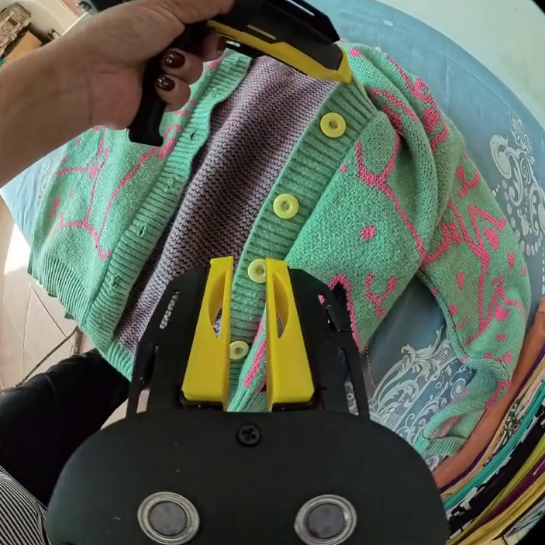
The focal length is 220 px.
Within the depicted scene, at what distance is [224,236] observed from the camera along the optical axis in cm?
25.4

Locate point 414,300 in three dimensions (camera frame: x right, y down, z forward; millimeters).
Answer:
(187, 37, 252)

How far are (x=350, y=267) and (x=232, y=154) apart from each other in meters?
0.18

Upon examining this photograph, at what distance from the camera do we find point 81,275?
250 millimetres

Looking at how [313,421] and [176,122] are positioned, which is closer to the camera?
[313,421]

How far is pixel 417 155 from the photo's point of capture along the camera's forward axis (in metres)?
0.19

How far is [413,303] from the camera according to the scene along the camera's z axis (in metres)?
0.25

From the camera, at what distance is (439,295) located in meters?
0.22

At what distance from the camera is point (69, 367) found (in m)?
0.28

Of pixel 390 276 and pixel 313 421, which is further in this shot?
pixel 390 276

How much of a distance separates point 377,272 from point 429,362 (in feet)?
0.60

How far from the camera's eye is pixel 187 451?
0.04 metres

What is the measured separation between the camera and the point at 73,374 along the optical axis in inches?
10.71

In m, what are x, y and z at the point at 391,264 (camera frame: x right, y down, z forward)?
(0.120, -0.007, 0.203)

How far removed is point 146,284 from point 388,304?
293mm

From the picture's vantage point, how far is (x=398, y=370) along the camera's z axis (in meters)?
0.26

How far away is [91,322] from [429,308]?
18.80 inches

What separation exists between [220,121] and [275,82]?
9.7 cm

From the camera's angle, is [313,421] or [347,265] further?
[347,265]

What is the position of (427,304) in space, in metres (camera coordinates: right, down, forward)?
(0.209, 0.043, 0.251)

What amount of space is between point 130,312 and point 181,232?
0.14 m
